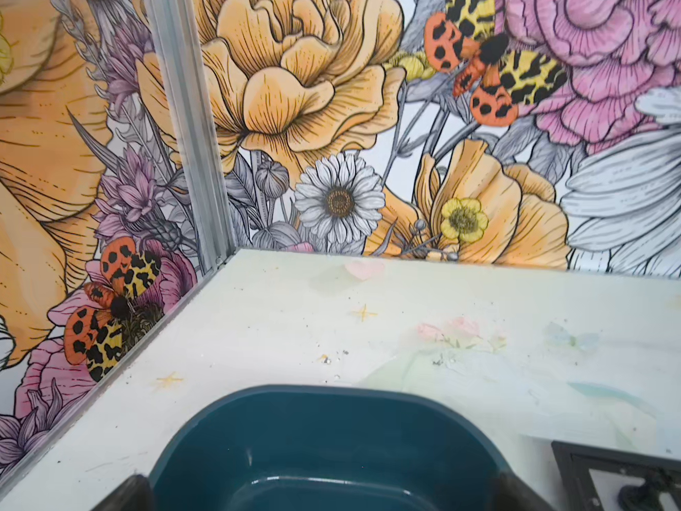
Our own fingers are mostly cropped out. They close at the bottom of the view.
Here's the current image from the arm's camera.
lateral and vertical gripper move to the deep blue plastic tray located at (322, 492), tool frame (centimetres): right by 0.2 and down by 10.6
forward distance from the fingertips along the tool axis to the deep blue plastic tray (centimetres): 7.7
